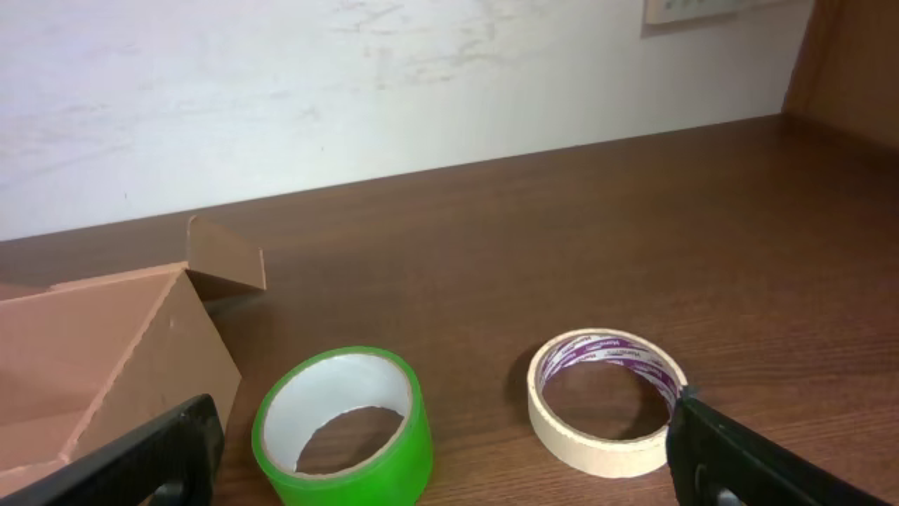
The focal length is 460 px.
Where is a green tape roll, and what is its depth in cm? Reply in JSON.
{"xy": [351, 378], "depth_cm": 28.0}
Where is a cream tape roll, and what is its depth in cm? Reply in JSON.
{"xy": [604, 457], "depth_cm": 23.1}
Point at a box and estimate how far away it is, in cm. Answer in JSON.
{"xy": [70, 346], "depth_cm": 29.6}
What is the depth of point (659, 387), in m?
0.278
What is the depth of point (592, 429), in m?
0.266
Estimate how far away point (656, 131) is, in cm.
62.6
